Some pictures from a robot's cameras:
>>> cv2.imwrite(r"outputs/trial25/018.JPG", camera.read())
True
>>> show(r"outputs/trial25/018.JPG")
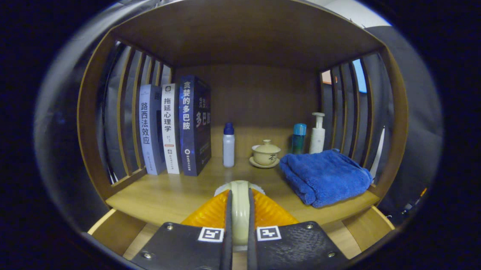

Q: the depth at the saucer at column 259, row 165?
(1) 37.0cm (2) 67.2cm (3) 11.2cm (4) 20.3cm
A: 1
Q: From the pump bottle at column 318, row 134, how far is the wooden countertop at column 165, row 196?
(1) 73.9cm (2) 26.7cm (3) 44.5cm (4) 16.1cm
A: 3
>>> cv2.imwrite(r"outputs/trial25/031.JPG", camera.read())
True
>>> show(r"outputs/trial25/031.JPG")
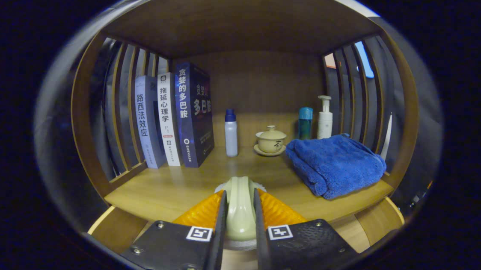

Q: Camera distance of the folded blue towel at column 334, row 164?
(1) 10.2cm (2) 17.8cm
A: 2
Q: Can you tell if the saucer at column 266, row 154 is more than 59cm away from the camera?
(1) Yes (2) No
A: 2
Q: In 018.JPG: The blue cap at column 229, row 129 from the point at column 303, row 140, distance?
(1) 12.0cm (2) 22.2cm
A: 2
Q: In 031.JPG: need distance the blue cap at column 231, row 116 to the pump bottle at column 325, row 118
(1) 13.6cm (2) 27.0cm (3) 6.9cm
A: 2
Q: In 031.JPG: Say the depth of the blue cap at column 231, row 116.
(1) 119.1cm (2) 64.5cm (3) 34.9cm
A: 3
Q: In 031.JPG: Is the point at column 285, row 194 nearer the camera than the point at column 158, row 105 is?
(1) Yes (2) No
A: 1
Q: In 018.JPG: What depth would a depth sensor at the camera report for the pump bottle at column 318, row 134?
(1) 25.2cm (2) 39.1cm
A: 2
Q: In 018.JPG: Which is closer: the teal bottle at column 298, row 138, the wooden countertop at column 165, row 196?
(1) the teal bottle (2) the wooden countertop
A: 2
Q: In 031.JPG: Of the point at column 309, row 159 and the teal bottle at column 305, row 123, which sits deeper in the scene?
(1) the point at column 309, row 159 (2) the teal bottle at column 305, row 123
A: 2
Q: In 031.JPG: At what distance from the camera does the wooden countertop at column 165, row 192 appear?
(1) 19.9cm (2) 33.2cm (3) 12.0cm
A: 1
